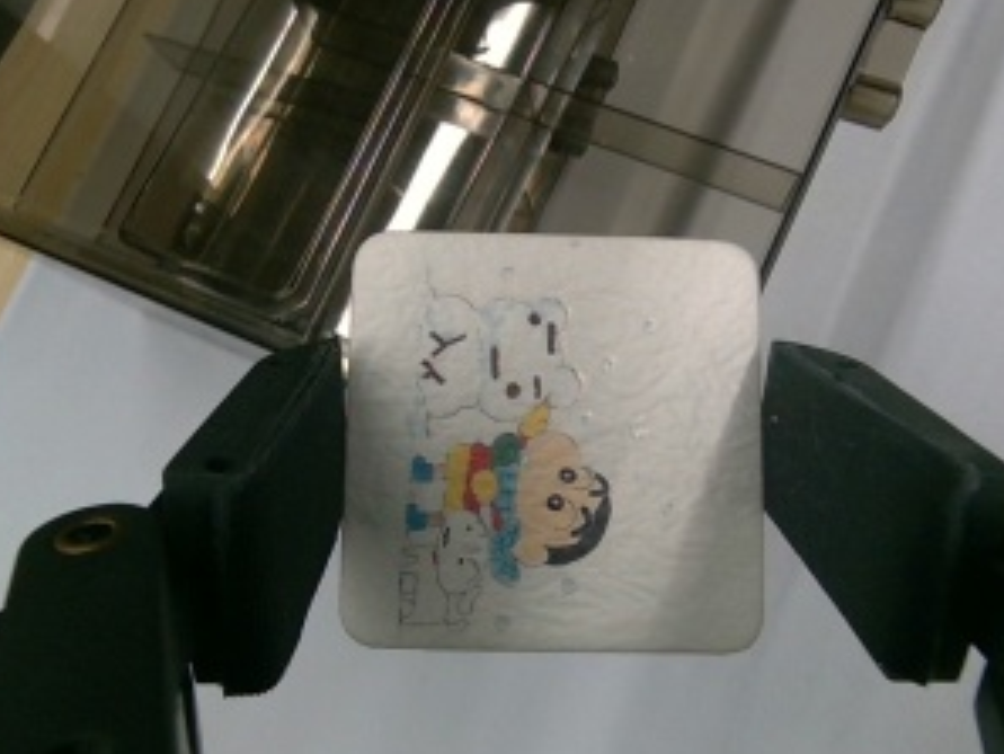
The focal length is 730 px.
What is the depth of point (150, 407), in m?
0.263
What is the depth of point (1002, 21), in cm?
23.2
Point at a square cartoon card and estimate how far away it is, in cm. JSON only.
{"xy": [552, 515], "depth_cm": 9.9}
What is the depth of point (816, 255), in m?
0.224
